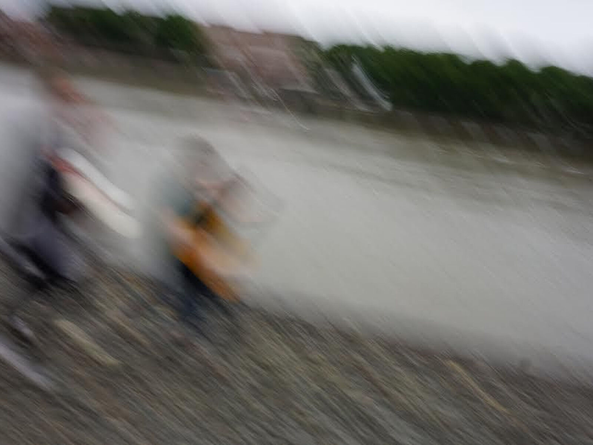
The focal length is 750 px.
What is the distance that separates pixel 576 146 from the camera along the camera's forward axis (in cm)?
1223

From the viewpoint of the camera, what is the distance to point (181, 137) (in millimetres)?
10289

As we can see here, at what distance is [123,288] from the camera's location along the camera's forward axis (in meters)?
5.40

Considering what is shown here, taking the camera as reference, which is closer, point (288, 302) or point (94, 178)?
point (94, 178)

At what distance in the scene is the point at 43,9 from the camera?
15.0m

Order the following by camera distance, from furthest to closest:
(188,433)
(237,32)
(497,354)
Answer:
(237,32)
(497,354)
(188,433)

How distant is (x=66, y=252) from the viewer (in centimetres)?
425

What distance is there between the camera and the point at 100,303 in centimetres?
505

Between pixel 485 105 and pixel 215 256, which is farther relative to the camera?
pixel 485 105

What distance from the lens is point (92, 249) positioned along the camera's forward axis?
5750mm

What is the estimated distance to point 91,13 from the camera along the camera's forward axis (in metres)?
14.8

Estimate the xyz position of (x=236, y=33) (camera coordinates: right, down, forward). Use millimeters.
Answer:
(-1210, -3825, 15062)

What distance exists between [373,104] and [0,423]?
34.3ft

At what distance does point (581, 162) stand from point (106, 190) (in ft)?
31.5

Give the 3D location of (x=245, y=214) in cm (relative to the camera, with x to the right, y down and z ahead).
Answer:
(-35, -6, 509)

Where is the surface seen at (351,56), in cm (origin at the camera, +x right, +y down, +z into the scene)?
(102, -307, 1377)

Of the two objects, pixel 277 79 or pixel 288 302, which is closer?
pixel 288 302

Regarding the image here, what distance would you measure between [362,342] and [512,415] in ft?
3.71

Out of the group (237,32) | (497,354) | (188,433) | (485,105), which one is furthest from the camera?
(237,32)

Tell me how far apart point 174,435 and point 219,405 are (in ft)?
1.28

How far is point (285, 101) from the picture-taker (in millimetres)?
13117

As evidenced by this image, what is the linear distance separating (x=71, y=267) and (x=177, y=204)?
0.76m

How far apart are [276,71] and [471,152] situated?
4.09 metres
